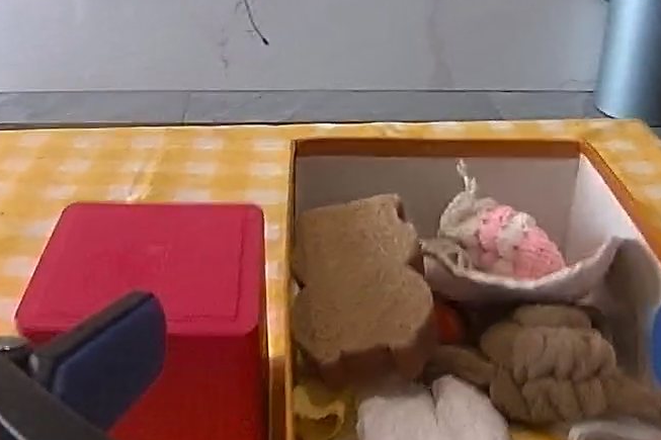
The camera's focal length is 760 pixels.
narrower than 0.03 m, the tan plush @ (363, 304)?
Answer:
No
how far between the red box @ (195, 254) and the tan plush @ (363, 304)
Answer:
0.088 m
